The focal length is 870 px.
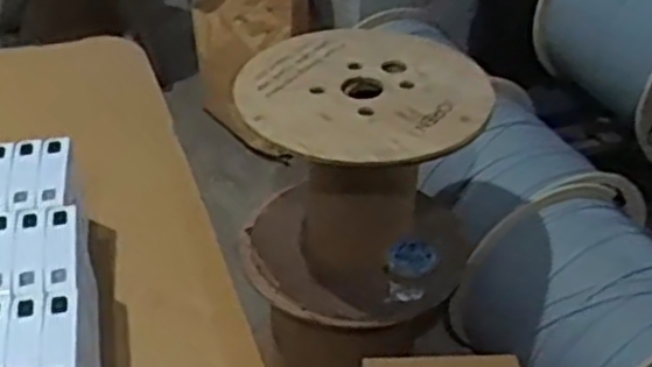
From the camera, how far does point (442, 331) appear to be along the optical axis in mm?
1554

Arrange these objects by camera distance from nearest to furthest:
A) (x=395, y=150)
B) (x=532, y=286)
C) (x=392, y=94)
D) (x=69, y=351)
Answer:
(x=69, y=351) < (x=395, y=150) < (x=392, y=94) < (x=532, y=286)

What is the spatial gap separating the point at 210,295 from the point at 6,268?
0.151 metres

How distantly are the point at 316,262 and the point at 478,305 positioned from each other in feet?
1.166

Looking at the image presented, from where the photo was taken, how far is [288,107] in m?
1.139

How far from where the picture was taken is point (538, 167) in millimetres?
1452

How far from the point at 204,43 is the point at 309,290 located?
0.946 metres

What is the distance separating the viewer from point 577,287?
1.272 m

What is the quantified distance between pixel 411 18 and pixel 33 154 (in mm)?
1422

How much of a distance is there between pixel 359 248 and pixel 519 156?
0.384m

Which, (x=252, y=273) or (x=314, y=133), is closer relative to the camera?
(x=314, y=133)

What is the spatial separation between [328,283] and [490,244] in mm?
282

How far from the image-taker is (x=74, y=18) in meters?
2.119

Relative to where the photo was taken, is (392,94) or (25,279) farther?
(392,94)

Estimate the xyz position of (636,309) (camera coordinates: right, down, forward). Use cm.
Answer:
(43.1, 17.7, 125.7)

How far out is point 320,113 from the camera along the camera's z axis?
112.8 cm

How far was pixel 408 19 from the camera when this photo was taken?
1.960 metres

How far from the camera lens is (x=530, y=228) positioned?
1.375 m

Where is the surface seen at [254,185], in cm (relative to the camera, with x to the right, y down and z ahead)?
(-15.0, 0.5, 182.3)

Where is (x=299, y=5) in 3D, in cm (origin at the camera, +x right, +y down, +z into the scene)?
(-6.0, -38.7, 190.7)

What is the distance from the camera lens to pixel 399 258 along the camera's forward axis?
1219 mm

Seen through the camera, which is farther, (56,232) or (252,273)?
(252,273)

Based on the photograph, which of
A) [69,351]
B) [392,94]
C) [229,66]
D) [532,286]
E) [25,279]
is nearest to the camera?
[69,351]
